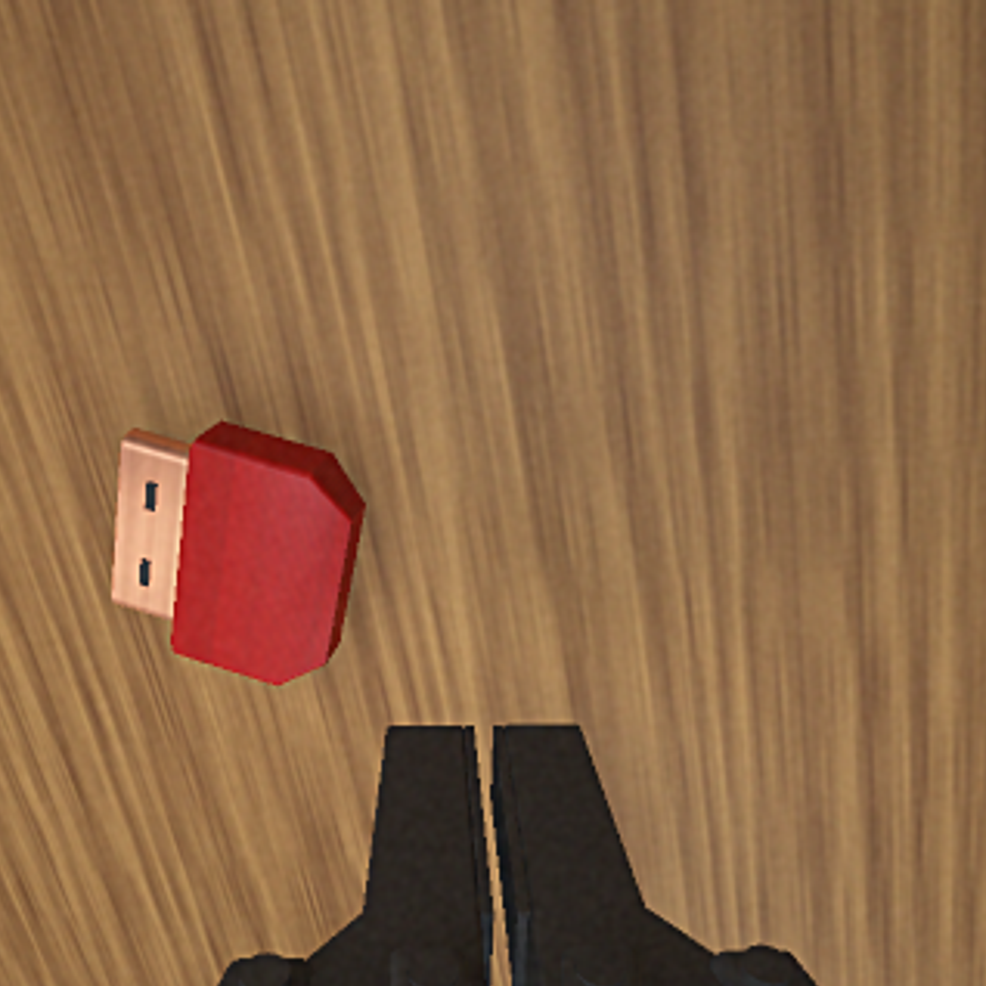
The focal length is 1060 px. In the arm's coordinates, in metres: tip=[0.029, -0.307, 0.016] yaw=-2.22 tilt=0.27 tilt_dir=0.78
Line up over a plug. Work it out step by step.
Plug: at (237, 547)
Where the gripper would land: (507, 688)
Offset right in the picture ≈ -0.036 m
Offset up in the picture ≈ 0.022 m
Picture right, in the arm's axes = (cos(yaw), sin(yaw)) = (cos(-2.22), sin(-2.22)) = (-0.605, -0.797)
Picture up, in the arm's axes = (-sin(yaw), cos(yaw)) = (0.797, -0.605)
Move = offset right × picture right + offset up × picture up = -0.036 × (-0.605, -0.797) + 0.022 × (0.797, -0.605) = (0.039, 0.015) m
Target = tip + move = (0.029, -0.307) + (0.039, 0.015) = (0.068, -0.292) m
Length of the move = √(0.039² + 0.015²) = 0.042 m
Lined up before moving (within 0.02 m)? 0.042 ≥ 0.02, so no
